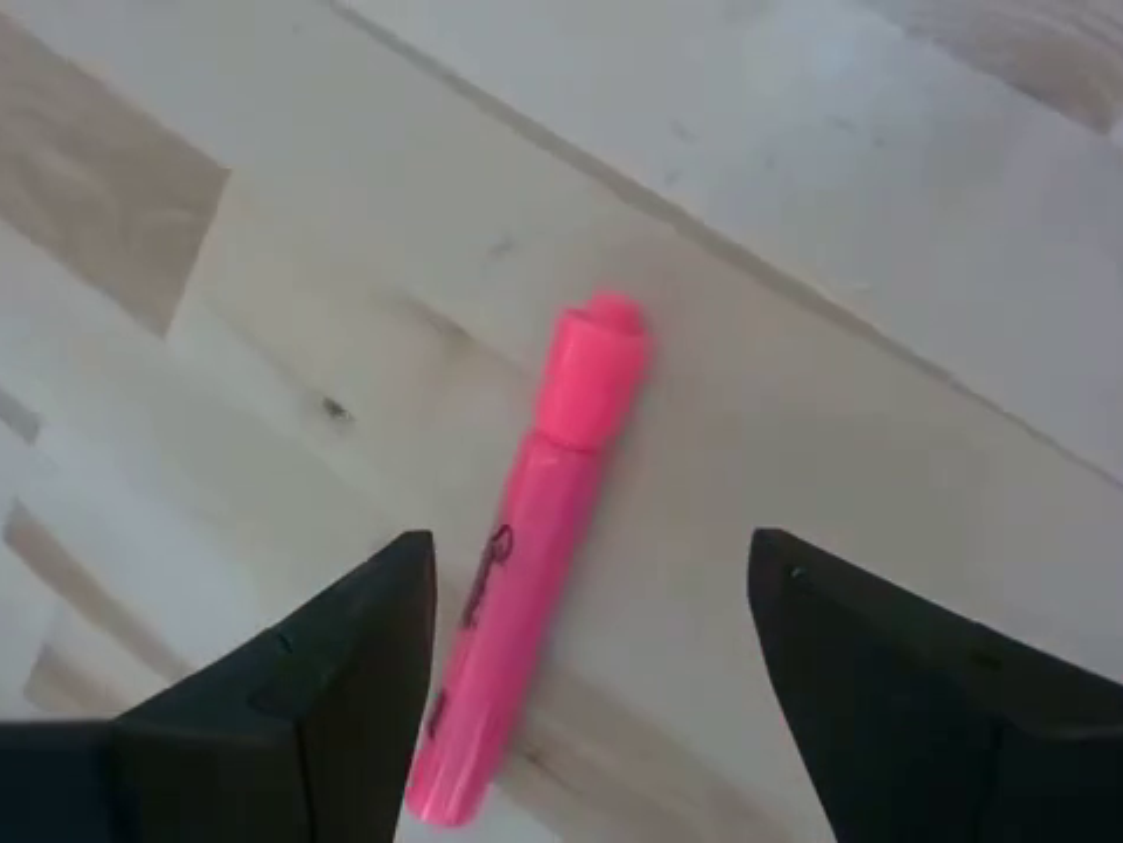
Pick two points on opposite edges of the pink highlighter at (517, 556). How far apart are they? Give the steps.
Physical span: about 1.8 cm
Opposite edges: (485, 546), (569, 574)
Span in the image = sqrt((569 - 485)^2 + (574 - 546)^2) = 89 px
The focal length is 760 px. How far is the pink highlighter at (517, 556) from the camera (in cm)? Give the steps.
Depth = focal length * physical span / span in the image = 760 * 1.8 / 89 = 15.4 cm
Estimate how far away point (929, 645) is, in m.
0.07
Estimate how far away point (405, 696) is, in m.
0.09
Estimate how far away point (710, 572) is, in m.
0.16
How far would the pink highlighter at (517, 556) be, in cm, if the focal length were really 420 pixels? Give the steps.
Depth = focal length * physical span / span in the image = 420 * 1.8 / 89 = 8.5 cm
